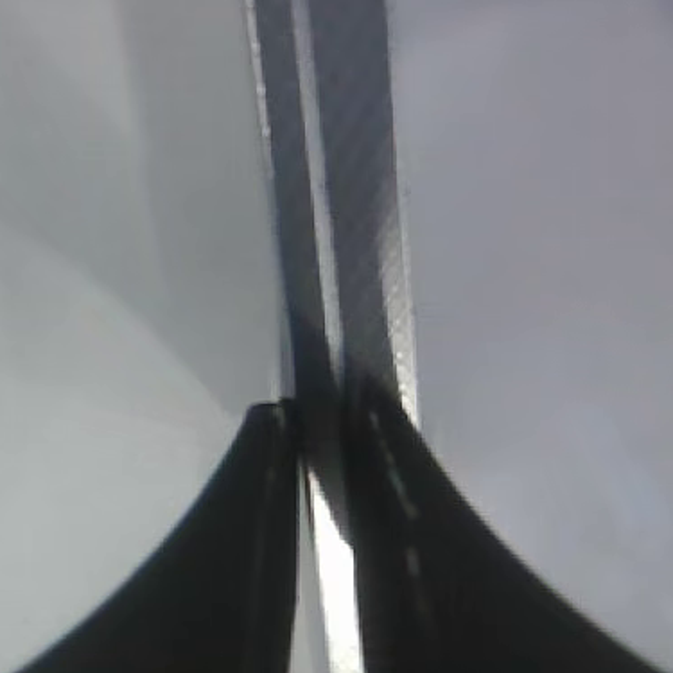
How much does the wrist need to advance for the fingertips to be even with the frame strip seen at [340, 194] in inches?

0.4 inches along the approach axis.

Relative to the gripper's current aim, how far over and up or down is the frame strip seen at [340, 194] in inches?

Go 0.0 inches to the right and 1.6 inches up.

